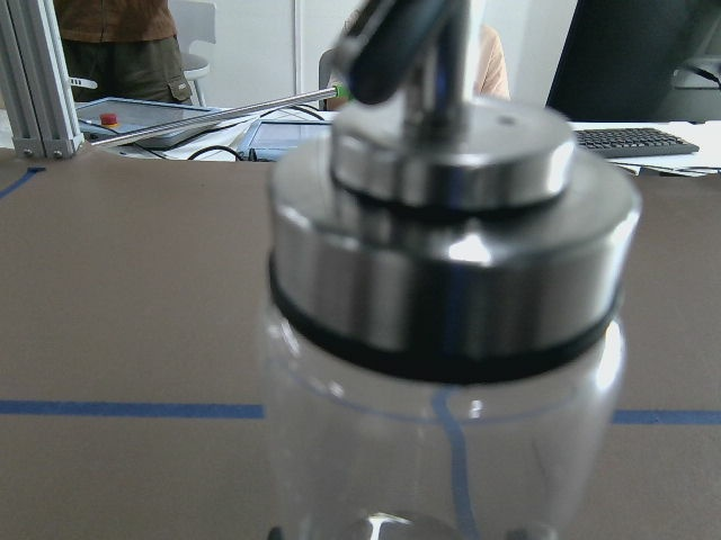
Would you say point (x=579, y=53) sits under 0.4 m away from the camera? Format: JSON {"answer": false}
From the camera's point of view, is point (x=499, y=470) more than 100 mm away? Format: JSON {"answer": true}
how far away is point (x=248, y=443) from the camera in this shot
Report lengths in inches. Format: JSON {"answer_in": 10.2}
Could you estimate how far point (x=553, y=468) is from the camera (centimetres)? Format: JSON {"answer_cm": 26.0}
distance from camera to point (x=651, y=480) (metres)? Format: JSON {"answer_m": 0.251}
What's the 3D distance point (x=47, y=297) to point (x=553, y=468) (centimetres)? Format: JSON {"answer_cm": 33.9}
